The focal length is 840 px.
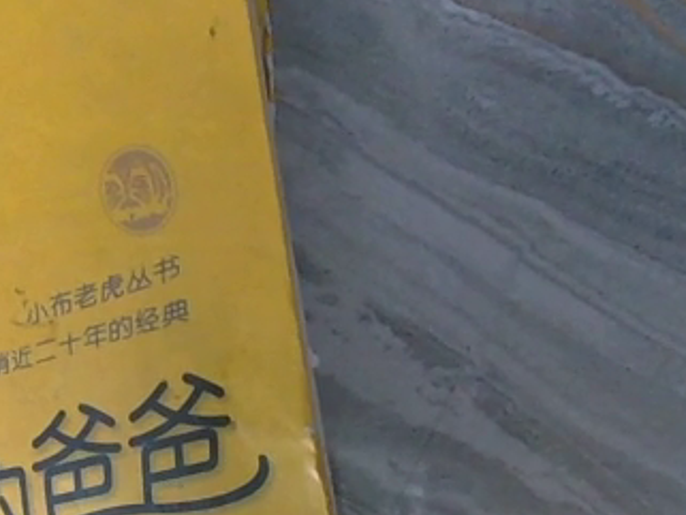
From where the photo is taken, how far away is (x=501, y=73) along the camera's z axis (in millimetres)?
102

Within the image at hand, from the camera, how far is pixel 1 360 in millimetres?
104

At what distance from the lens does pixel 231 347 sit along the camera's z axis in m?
0.094

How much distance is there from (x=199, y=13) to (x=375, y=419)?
5.5cm

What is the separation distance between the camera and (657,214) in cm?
10.0

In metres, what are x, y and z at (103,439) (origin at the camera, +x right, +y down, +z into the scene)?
(-0.030, 0.023, 0.101)

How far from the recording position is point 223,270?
9.3 centimetres

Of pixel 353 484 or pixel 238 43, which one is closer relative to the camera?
pixel 238 43

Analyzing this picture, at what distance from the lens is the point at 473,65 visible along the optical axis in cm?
10.3

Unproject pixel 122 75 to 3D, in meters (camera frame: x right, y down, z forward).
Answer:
(-0.025, -0.020, 0.093)

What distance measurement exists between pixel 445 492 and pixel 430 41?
0.185 feet

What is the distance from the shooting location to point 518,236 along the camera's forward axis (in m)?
0.104

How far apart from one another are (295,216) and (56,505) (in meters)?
0.050

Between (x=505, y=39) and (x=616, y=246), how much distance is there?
27 mm

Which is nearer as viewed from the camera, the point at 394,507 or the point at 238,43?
the point at 238,43

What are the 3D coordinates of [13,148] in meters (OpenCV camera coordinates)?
(-0.040, -0.013, 0.099)

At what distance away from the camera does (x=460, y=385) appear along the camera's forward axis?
0.107m

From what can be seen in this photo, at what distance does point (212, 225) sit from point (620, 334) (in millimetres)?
50

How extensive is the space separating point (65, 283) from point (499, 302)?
0.174 ft

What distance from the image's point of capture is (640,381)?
0.103m
